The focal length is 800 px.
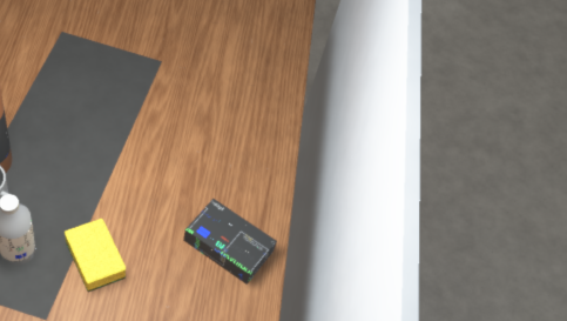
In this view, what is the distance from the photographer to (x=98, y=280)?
1.342m

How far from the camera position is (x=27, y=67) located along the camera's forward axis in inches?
63.99

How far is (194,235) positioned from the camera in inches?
55.98

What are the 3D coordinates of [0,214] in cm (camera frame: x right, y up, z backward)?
(-46.4, -8.8, -126.6)

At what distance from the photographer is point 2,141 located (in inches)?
55.09

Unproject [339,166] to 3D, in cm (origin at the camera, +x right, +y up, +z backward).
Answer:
(10.7, -1.2, -155.2)

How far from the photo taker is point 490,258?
104.43 inches

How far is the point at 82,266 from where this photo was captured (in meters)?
1.347

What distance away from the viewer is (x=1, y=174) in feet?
4.542

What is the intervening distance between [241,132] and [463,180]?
54.56 inches

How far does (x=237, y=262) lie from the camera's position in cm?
140.6

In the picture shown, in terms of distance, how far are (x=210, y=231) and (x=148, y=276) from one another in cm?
14.0

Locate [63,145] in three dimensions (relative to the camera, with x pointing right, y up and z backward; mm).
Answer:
(-430, 31, -1530)

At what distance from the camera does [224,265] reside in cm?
142.9
